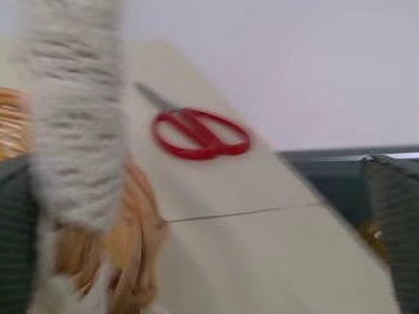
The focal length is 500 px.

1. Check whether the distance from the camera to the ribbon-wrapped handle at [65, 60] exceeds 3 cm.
yes
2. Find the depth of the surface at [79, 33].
about 7.4 cm
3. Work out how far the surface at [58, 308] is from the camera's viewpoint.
about 8.9 cm
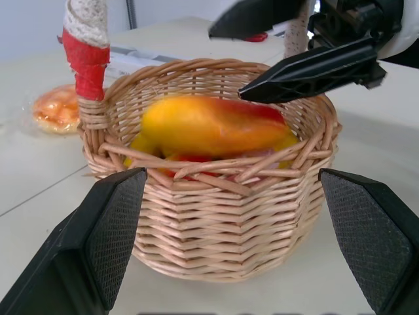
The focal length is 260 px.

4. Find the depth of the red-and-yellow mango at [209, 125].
about 20.0 cm
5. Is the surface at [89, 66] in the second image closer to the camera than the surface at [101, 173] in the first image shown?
no
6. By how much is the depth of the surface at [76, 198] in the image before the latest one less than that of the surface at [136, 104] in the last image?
18.3 cm
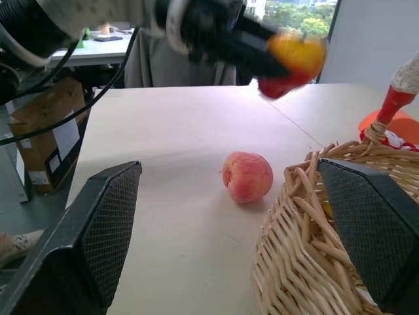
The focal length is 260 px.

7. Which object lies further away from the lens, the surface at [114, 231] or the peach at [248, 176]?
the peach at [248, 176]
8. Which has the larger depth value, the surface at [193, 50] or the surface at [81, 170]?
the surface at [81, 170]
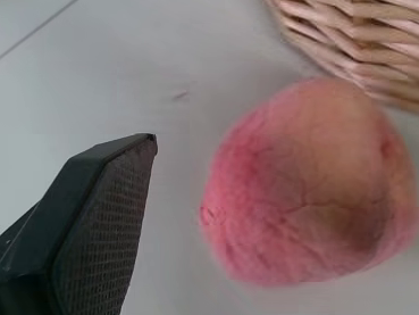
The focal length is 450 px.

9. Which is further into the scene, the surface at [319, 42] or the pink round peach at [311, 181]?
the surface at [319, 42]
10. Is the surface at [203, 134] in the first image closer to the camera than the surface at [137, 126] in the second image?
no
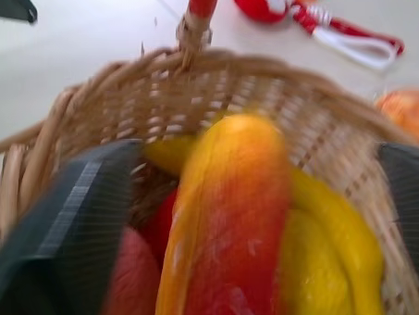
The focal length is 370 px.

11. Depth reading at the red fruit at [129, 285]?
about 15.6 cm
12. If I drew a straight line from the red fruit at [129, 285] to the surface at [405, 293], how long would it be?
about 12.9 cm
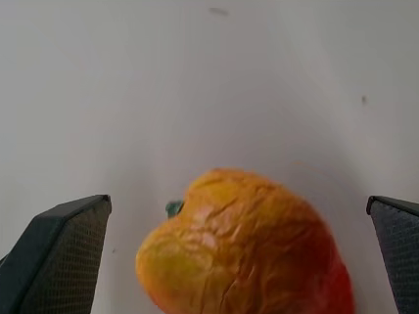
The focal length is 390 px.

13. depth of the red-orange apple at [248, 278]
about 9.5 cm
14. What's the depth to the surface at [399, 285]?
about 8.6 cm
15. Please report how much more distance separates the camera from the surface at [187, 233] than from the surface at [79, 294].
about 2.7 cm
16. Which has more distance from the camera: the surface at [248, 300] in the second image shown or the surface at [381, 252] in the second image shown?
the surface at [248, 300] in the second image shown
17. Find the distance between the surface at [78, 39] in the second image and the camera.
about 12.4 cm
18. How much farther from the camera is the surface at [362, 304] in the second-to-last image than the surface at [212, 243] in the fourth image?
5.0 cm
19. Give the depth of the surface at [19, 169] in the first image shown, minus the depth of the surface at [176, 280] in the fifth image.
-5.1 cm
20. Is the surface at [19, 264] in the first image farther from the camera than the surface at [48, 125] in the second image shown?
no
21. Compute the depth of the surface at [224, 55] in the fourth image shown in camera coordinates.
about 19.6 cm
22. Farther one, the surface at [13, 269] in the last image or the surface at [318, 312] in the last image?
the surface at [318, 312] in the last image
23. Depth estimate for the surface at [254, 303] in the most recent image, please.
about 9.4 cm
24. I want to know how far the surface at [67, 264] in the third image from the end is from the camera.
about 6.6 cm
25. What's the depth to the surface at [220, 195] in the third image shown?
about 31.4 cm
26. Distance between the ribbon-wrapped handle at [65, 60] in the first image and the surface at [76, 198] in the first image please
about 2.3 cm
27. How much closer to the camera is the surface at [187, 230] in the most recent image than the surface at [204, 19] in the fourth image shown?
10.3 cm
